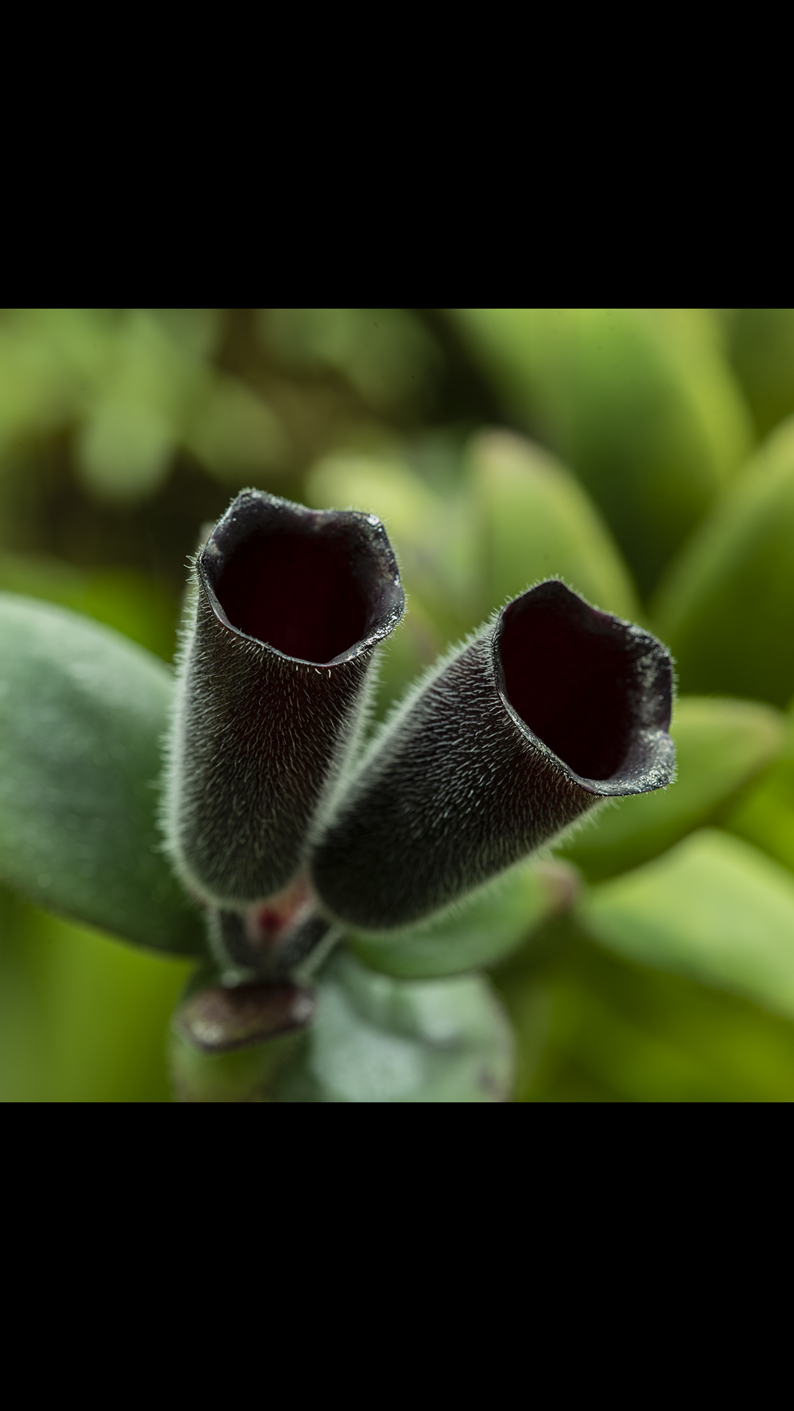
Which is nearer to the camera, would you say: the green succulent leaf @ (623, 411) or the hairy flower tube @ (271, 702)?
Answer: The hairy flower tube.
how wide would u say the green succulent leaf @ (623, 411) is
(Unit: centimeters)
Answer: 1.8 centimeters.
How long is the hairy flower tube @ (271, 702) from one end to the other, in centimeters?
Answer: 2.2 centimeters.
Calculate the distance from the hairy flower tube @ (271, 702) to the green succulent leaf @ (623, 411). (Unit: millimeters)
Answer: 73 millimeters.
